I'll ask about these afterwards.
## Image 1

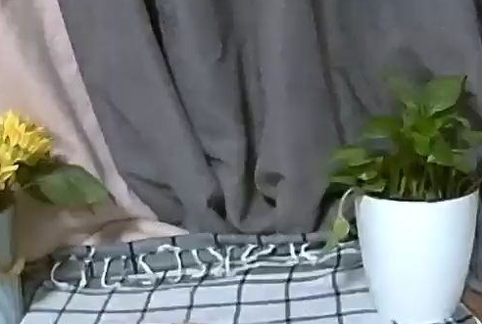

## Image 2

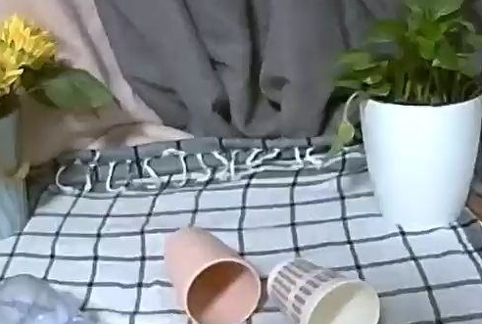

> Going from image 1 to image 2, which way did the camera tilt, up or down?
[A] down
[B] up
[A] down
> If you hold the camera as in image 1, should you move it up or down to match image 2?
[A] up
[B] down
[B] down
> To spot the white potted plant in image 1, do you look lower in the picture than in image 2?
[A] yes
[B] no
[A] yes
